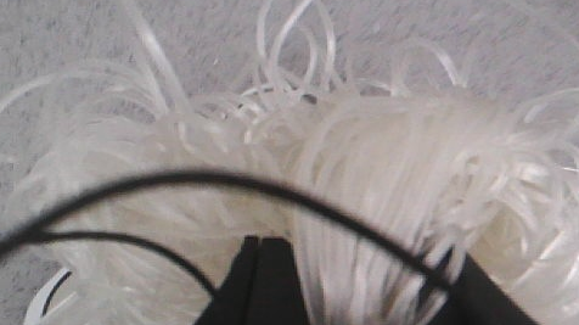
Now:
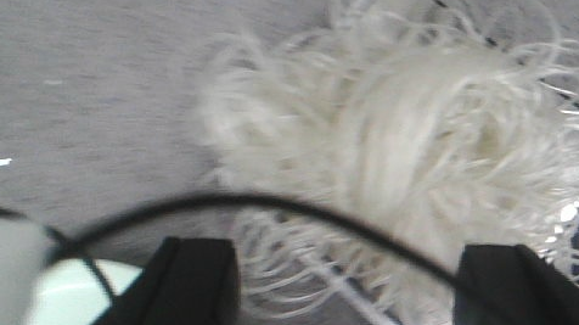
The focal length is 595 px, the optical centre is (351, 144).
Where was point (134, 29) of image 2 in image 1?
out of view
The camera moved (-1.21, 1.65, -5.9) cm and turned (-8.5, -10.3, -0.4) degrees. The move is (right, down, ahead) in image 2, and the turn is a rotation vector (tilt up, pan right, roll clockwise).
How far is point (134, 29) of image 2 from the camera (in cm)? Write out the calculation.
Same point in image 1: out of view, so can't triangulate
Depth by eye ≈ 35.1 cm
